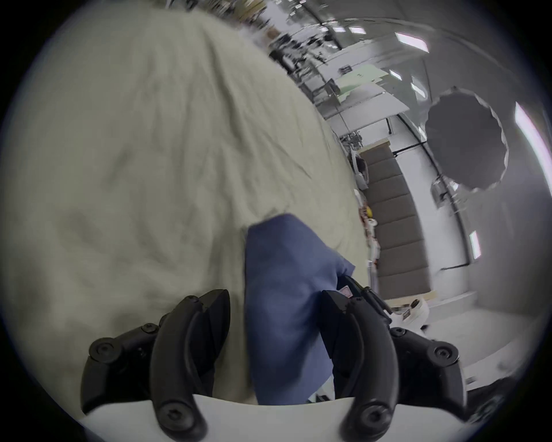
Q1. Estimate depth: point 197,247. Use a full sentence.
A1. The range from the camera to point 197,247 is 10.0 cm.

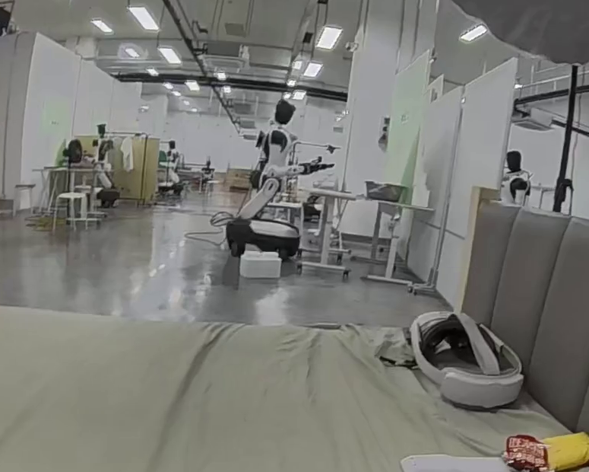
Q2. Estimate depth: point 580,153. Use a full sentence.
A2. The range from the camera to point 580,153 is 787.0 cm.

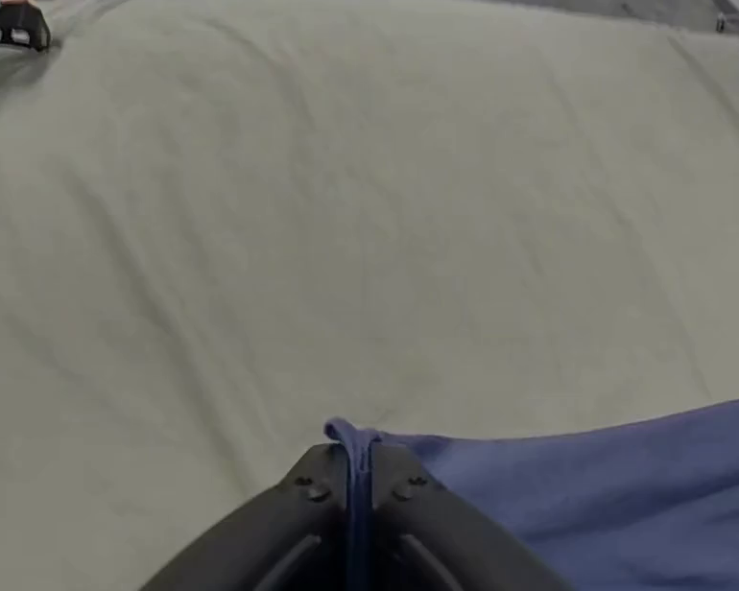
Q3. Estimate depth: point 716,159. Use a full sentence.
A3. The range from the camera to point 716,159 is 46.9 cm.

